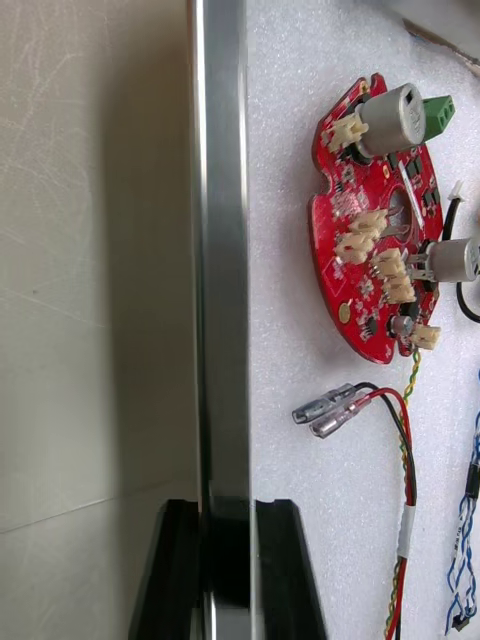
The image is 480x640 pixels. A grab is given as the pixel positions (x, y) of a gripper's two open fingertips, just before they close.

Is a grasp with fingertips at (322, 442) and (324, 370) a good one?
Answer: Yes

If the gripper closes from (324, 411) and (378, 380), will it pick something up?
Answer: No

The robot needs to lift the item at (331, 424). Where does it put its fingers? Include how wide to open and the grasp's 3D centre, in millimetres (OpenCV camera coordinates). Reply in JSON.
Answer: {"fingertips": [[351, 431], [353, 358]], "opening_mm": 34, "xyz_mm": [53, 33, 172]}

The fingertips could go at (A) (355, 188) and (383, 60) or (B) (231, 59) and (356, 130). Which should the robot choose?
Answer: A

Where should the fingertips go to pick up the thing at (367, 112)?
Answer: [[365, 42], [391, 208]]

